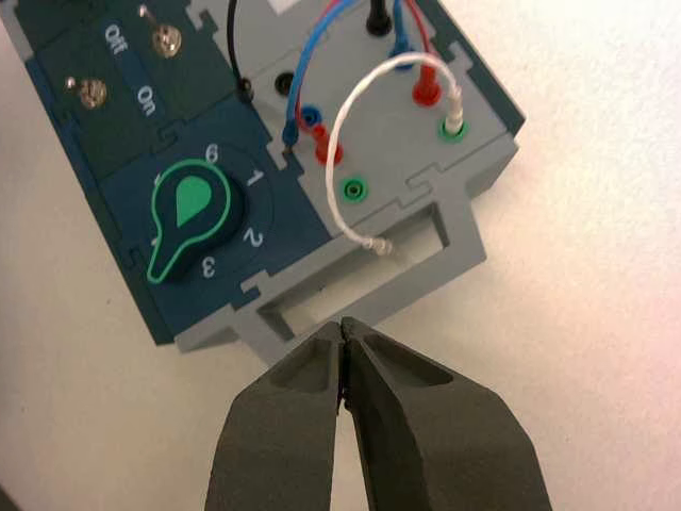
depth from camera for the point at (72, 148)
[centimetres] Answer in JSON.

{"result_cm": 25.9}

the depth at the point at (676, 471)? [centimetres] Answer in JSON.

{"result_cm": 27.1}

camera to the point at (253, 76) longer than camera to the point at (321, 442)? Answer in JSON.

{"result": true}

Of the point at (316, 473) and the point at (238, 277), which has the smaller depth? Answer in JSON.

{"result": "point at (316, 473)"}

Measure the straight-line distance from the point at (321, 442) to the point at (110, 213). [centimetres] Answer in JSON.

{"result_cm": 22.6}

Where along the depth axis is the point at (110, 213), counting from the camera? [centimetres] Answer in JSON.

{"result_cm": 25.0}

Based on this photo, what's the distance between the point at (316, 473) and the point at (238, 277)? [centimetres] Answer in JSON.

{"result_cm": 17.5}

